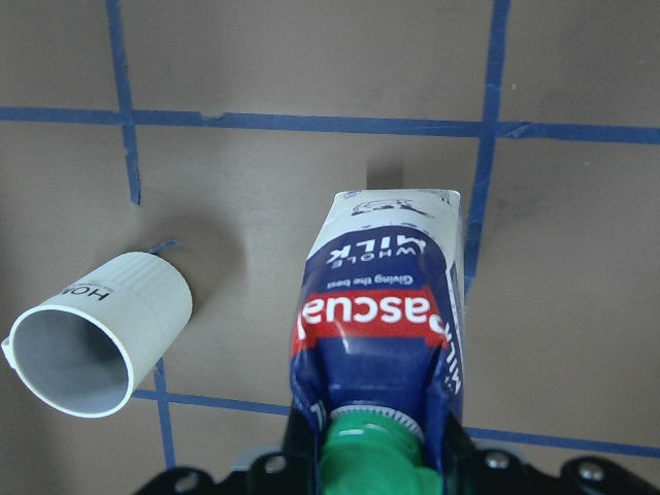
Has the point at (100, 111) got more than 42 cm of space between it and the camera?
no
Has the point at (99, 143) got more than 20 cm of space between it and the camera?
yes
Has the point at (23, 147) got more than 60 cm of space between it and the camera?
no
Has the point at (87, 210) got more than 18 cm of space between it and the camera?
yes
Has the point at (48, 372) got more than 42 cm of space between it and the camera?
no
